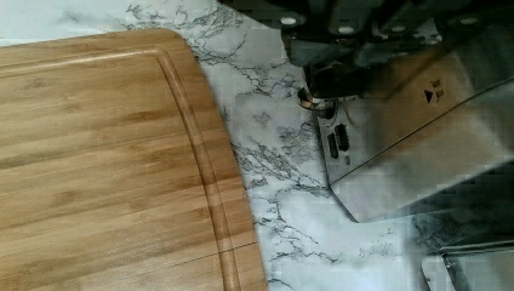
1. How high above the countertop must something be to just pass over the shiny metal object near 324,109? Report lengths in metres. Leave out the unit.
0.063
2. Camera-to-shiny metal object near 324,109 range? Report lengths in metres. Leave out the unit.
0.235
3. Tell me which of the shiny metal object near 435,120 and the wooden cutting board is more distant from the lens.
wooden cutting board
